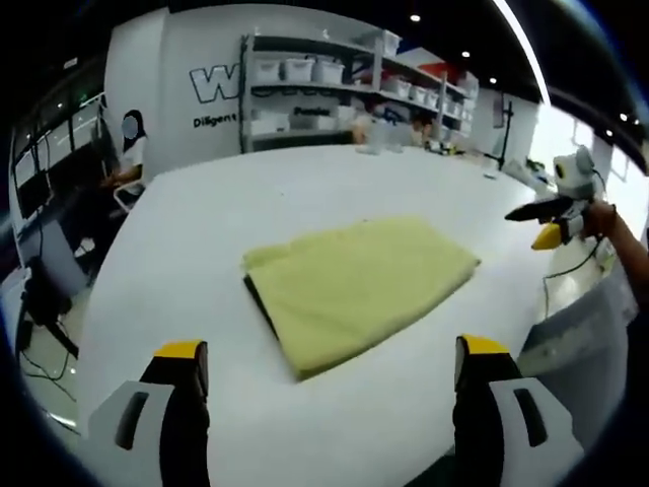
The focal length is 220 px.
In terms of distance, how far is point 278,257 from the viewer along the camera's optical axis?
0.332 meters

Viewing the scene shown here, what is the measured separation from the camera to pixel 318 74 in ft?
5.721

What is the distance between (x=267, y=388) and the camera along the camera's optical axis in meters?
0.174

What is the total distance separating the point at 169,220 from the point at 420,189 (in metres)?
0.734

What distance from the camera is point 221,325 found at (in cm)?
22.8

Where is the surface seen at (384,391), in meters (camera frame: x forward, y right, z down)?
(0.177, 0.057, 0.151)

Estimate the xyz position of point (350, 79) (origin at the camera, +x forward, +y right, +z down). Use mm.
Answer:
(2427, 305, -2335)

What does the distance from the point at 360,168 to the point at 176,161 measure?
2294 mm

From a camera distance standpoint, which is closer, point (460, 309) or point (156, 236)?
point (460, 309)

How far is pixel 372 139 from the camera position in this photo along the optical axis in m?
1.340

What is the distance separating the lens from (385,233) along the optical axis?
0.404 meters

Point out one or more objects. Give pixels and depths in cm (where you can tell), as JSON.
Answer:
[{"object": "seated person", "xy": [127, 152]}, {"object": "template", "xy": [260, 301], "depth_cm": 26.5}, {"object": "white table", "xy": [213, 223], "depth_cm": 41.5}, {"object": "yellow garment", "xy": [357, 286], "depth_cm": 29.6}]

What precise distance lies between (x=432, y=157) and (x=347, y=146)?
55.6cm

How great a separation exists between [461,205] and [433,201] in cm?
10.6

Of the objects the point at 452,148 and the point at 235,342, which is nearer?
the point at 235,342

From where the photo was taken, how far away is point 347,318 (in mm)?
253

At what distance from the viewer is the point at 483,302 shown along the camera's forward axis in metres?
0.269
